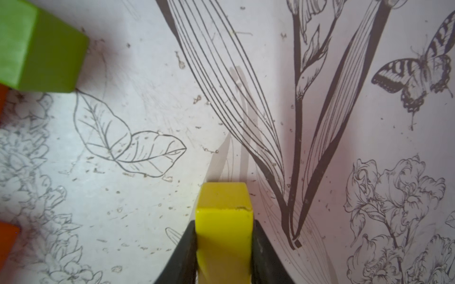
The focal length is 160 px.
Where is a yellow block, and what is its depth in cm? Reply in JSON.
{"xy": [225, 217], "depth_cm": 8.2}
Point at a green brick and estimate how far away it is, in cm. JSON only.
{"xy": [43, 46], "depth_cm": 6.3}
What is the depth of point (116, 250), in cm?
11.0
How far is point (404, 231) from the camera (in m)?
0.170
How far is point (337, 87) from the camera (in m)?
0.120
